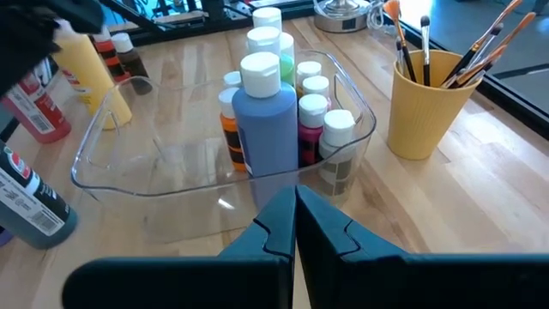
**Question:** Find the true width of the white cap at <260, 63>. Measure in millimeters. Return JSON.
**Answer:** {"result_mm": 27}

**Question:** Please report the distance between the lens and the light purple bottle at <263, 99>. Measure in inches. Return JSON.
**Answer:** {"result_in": 8.0}

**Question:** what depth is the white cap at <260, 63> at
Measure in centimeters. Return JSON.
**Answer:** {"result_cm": 19.1}

